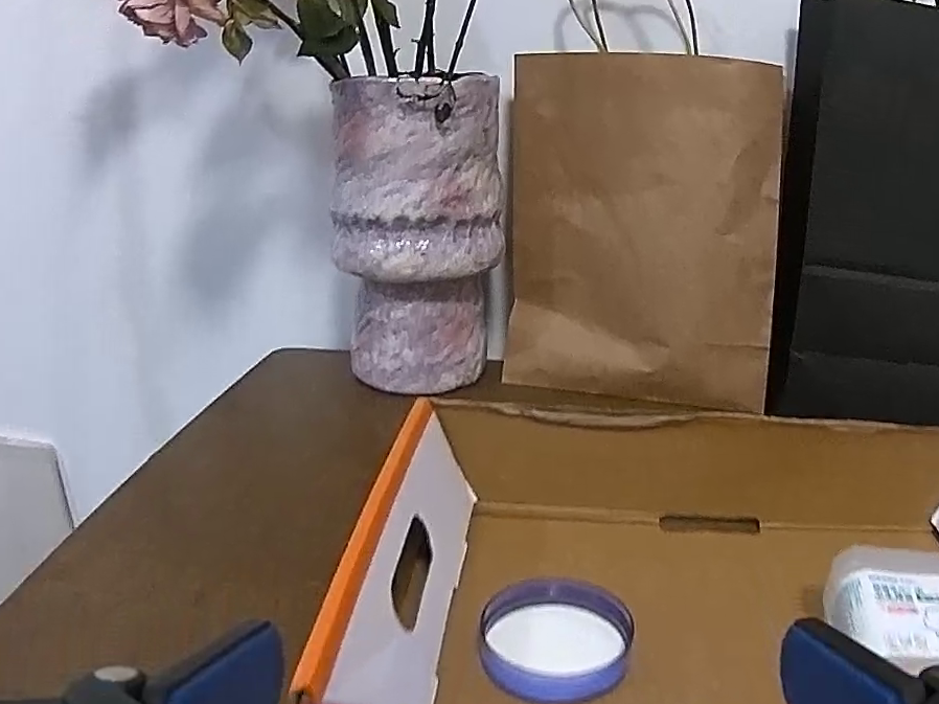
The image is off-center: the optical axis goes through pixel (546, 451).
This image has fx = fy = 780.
Question: Relative to the camera, what is the 3D location of the round purple-rimmed lid? Give three values in mm along the axes x right, y down, z forward.
Answer: 9, 91, 346

